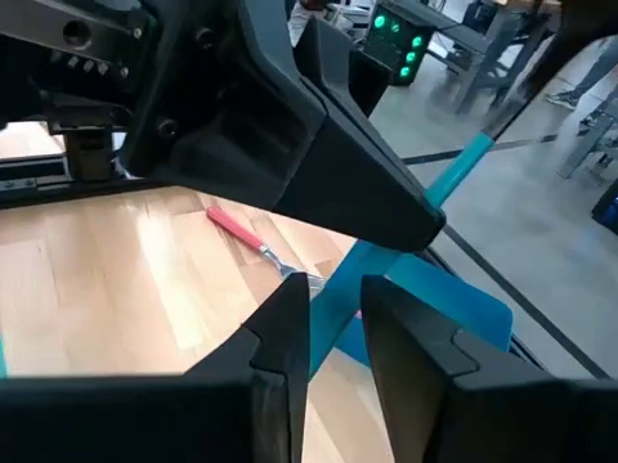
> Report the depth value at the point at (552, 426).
Its depth is about 4.3 centimetres.
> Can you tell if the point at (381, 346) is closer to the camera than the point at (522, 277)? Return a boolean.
True
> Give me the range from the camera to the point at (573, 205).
The camera is 269.7 centimetres from the point at (573, 205).
